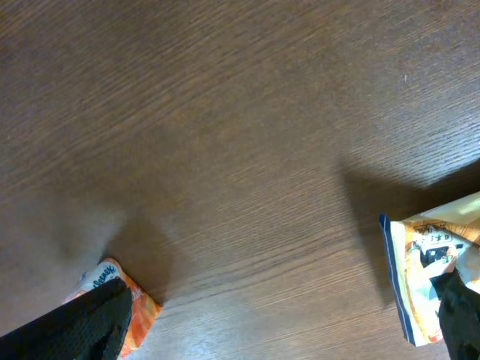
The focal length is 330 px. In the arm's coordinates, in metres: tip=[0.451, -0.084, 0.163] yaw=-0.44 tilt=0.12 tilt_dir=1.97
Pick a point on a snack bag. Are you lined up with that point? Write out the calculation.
Snack bag: at (145, 309)
Spot straight below the gripper: (304, 149)
Offset right in the picture ≈ -0.150 m
Offset up in the picture ≈ -0.161 m
Picture right, in the arm's axes = (cos(yaw), sin(yaw)) = (cos(-0.44), sin(-0.44)) = (0.905, -0.426)
Picture up, in the arm's axes = (-sin(yaw), cos(yaw)) = (0.426, 0.905)
Move = offset right · picture right + offset up · picture up = -0.150 · (0.905, -0.426) + (-0.161) · (0.426, 0.905) = (-0.204, -0.082) m
Goal = tip + move = (0.451, -0.084) + (-0.204, -0.082) = (0.247, -0.166) m
Distance to move = √((-0.204)² + (-0.082)²) = 0.220 m
Lined up (within 0.02 m)? 0.220 ≥ 0.02, so no
